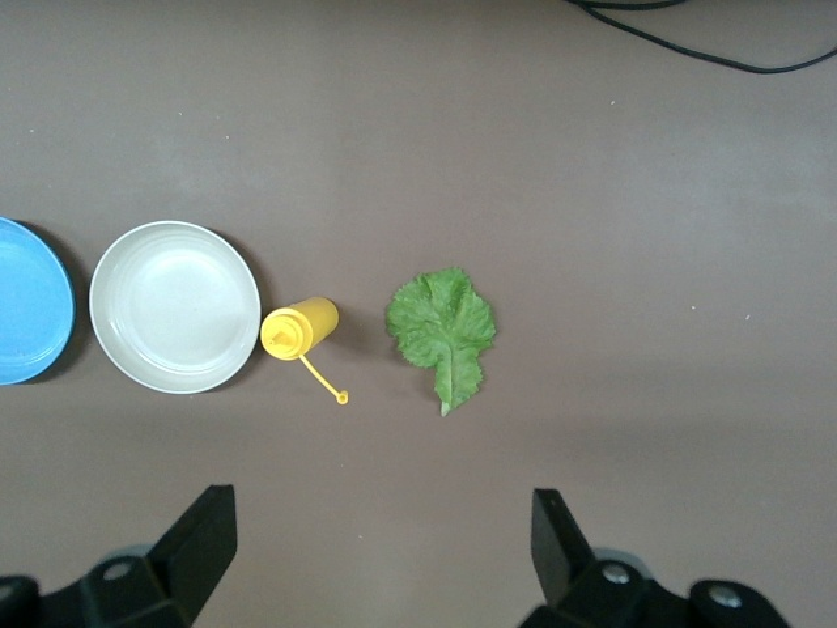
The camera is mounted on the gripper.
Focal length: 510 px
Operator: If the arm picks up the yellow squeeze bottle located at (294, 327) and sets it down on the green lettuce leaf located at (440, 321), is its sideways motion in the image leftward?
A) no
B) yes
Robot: A
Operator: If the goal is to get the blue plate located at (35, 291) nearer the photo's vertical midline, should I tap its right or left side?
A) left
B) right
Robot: A
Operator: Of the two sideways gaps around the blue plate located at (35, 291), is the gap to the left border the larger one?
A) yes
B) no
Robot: B
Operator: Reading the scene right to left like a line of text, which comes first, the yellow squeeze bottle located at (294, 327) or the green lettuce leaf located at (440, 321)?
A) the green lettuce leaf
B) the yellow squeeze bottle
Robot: A
